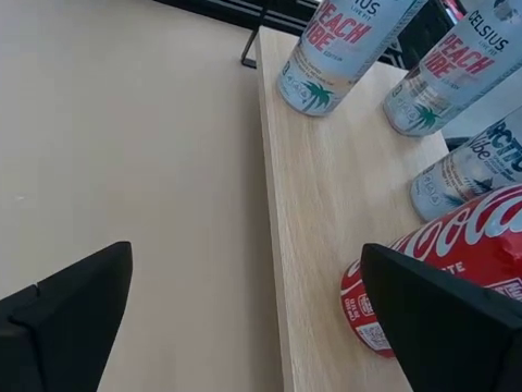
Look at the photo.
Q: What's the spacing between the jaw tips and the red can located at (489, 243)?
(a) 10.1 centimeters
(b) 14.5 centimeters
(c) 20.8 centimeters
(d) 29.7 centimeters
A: (a)
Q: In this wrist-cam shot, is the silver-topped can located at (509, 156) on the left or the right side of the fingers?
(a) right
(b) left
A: (a)
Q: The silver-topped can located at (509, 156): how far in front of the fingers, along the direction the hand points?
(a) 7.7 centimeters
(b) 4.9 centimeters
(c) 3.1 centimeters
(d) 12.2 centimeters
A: (d)
